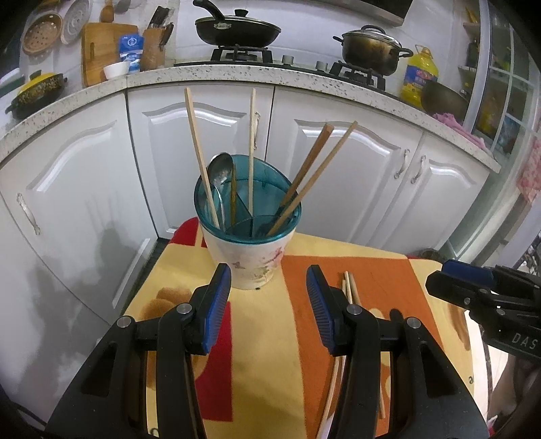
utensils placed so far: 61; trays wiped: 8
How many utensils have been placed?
61 utensils
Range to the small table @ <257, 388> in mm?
179
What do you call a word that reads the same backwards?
A word that reads the same backwards is called a palindrome.
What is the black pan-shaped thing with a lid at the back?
It is a lidded wok or frying pan sitting on the stove.
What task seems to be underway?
The robot seems to be moving utensils between the table and a holder.
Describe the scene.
A kitchen is seen from above a table with a patterned cover, where a white and teal holder has utensils standing in it and more long utensils lie nearby. Behind it, a curved speckled counter with white cabinets holds a stove, cookware and a yellow bottle. Black gripper fingers reach in from the bottom and right edges.
